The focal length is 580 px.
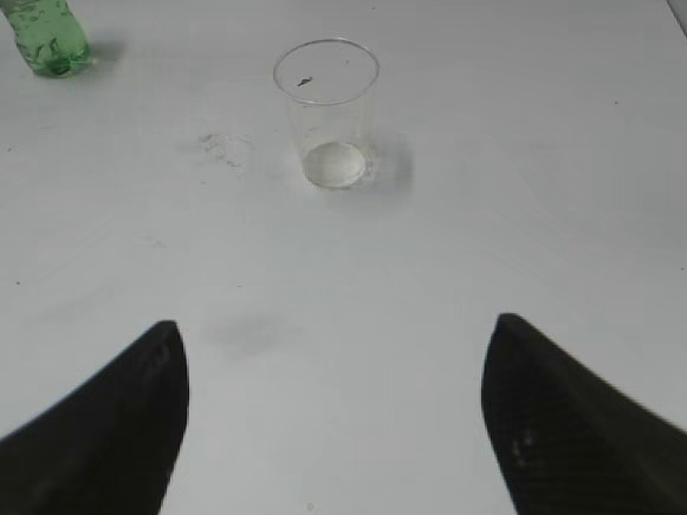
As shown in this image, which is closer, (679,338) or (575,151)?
(679,338)

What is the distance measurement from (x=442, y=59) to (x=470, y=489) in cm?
38.7

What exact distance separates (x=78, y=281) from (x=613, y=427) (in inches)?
15.68

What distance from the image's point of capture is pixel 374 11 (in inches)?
23.66

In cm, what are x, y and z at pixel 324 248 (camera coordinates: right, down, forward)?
(-1.4, -0.6, 41.8)

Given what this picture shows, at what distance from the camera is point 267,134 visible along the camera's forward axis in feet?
1.62

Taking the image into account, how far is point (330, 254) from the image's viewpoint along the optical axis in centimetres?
41.5

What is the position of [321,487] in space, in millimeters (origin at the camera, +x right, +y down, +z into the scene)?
(-12, 126, 322)

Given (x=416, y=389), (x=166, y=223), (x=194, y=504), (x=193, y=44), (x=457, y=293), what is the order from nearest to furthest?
(x=194, y=504) < (x=416, y=389) < (x=457, y=293) < (x=166, y=223) < (x=193, y=44)

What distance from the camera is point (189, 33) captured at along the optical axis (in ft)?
1.94

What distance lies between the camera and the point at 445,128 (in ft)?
1.61

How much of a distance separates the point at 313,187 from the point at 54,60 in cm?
29.7

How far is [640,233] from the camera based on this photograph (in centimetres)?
41.4

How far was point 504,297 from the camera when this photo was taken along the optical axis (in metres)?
0.39

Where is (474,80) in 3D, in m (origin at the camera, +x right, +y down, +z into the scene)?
(0.119, -0.160, 0.524)

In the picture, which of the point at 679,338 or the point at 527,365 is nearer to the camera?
the point at 527,365

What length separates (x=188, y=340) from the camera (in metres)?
0.38

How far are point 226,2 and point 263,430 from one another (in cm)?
47.7

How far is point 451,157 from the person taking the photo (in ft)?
1.54

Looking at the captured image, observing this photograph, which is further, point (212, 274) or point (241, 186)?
point (241, 186)

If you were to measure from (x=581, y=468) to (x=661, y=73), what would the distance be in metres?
0.54

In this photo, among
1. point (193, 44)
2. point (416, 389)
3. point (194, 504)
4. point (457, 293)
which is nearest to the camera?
point (194, 504)

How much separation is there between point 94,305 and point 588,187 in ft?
1.21
